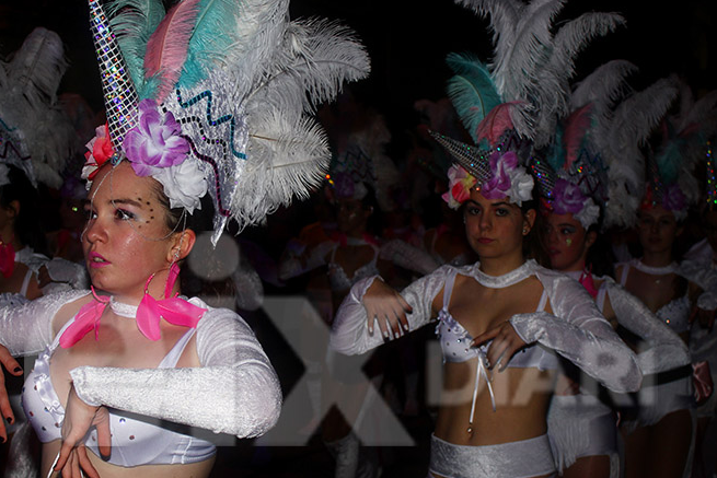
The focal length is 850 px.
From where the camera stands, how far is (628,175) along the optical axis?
15.9 feet

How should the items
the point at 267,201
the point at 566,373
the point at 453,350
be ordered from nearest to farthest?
the point at 267,201
the point at 453,350
the point at 566,373

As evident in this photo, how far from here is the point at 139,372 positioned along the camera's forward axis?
1965 millimetres

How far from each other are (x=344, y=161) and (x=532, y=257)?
138 inches

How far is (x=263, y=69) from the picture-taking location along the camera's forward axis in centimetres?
258

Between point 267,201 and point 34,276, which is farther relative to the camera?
point 34,276

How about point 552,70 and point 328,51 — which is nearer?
point 328,51

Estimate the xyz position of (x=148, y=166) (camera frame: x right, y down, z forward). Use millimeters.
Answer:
(-566, -195, 2269)

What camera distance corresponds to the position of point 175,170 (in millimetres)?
2297

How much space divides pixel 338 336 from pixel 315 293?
4.30 metres

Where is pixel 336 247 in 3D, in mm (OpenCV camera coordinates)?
(-190, 76, 7291)

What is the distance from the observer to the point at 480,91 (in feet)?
12.9

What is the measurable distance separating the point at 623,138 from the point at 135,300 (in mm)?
3362

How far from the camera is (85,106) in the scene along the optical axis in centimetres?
557

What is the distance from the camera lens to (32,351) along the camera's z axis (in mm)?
2536

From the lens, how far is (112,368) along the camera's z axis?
1.98 metres

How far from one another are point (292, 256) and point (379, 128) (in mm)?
1411

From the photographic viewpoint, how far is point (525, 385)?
3.36 meters

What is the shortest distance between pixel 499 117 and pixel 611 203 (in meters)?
1.45

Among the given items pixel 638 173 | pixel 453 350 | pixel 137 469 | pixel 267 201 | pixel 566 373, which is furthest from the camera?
pixel 638 173

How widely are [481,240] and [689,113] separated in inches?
111

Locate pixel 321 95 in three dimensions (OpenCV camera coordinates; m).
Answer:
(-0.12, -0.46, 2.75)

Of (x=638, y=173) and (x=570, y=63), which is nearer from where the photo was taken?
(x=570, y=63)
